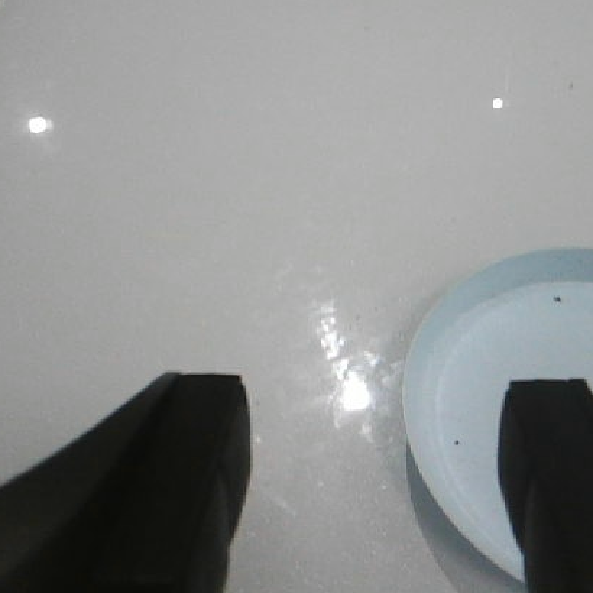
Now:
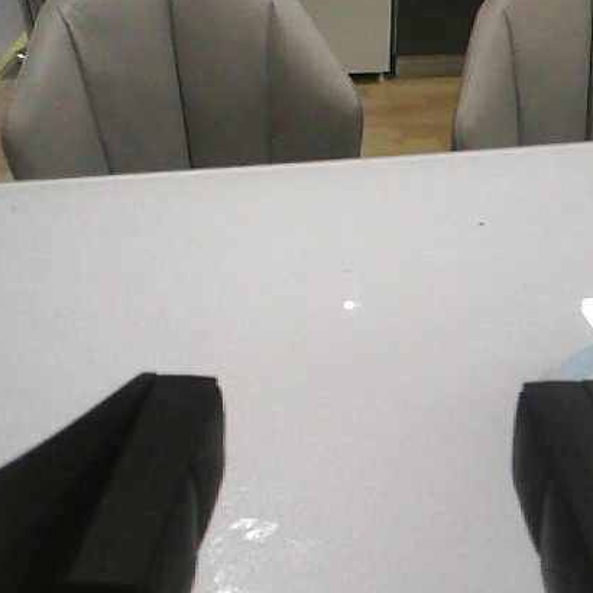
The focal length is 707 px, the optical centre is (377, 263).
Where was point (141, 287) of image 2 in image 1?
[312, 79]
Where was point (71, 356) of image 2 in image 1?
[233, 160]
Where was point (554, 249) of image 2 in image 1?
out of view
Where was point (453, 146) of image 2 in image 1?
out of view
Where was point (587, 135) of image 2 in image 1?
out of view
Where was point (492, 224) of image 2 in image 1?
out of view
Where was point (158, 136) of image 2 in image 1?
out of view
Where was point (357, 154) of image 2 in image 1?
out of view
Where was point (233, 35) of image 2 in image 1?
out of view
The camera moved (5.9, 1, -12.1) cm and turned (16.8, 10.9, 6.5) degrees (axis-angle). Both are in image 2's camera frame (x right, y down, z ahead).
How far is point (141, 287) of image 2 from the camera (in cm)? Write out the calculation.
Same point in image 1: (312, 79)
Lens distortion: small
With the camera's turn undone = (312, 79) rotated by (-16.8, -10.9, -6.5) degrees = (167, 304)
Shift in x = 167 - 141 = 26 px
Pixels from centre = 167 - 377 = -210 px
Depth = (focal length * move right - pixels from centre * move ahead) / shift = (707 * 5.9 - (-210) * (-12.1)) / 26 = (4171.3 - 2541) / 26 = 1630.3 / 26 = 62.7 cm
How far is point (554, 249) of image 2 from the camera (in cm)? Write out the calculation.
Same point in image 1: out of view, so can't triangulate
Estimated depth: about 70.1 cm
